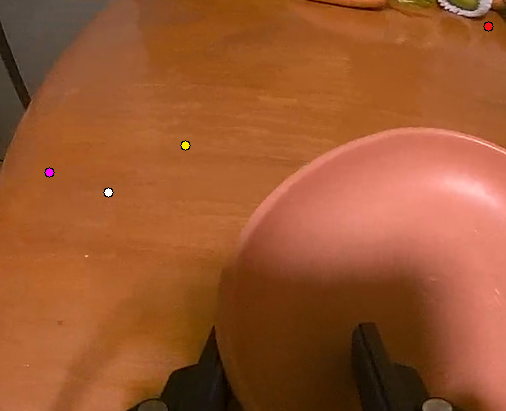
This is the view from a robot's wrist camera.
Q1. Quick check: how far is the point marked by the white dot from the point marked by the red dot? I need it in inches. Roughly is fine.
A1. 15

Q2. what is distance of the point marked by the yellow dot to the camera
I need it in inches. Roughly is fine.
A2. 8

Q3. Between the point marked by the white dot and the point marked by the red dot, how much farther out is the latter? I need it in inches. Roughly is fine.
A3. 5

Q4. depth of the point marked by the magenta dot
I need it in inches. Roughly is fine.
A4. 8

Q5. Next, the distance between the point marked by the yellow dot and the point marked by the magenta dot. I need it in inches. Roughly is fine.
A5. 3

